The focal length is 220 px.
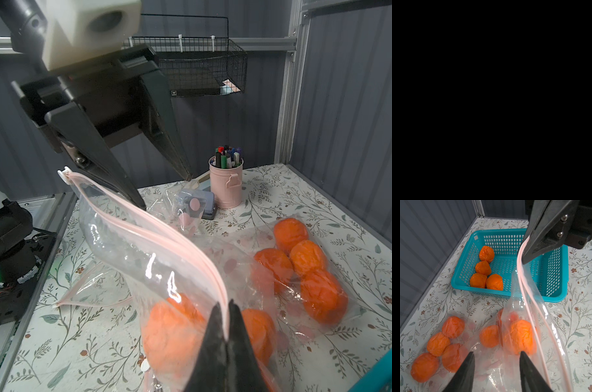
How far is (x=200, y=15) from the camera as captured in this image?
58.7cm

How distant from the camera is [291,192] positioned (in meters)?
0.646

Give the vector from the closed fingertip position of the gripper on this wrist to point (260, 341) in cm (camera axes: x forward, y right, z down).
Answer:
(18.2, 7.0, 12.6)

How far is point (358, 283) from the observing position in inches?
14.92

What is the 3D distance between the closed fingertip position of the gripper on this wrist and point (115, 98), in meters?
0.166

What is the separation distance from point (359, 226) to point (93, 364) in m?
0.597

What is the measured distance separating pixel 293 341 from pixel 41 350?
1.258 ft

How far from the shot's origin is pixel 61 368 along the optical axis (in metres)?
0.349

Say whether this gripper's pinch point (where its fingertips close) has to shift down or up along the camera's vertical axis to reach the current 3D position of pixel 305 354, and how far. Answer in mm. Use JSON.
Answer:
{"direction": "down", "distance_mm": 170}

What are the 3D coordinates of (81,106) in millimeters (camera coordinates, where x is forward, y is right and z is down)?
(163, -77, -57)

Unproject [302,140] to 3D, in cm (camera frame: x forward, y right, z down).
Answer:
(74.2, 38.5, -18.8)

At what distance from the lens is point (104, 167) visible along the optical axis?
0.166 m

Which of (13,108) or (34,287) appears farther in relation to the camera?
(13,108)

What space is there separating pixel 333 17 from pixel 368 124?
0.283 meters

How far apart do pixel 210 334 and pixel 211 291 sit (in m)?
0.034

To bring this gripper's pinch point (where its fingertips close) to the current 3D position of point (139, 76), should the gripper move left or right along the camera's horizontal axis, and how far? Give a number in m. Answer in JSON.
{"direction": "left", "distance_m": 0.057}

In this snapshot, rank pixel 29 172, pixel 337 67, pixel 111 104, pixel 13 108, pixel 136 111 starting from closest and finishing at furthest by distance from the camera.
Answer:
pixel 111 104
pixel 136 111
pixel 337 67
pixel 13 108
pixel 29 172

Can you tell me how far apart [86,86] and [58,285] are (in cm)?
42.4

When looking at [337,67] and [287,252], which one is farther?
[337,67]

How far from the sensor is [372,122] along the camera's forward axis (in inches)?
18.49

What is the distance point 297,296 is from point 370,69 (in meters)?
0.500

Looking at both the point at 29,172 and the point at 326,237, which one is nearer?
the point at 326,237

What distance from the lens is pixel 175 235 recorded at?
130 mm

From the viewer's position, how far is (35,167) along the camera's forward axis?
28.21 inches

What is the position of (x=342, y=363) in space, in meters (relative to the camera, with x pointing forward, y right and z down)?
(0.289, 0.210, 0.225)

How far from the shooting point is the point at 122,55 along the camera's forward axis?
17.7cm

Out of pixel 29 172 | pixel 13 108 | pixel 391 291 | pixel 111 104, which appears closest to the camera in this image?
pixel 111 104
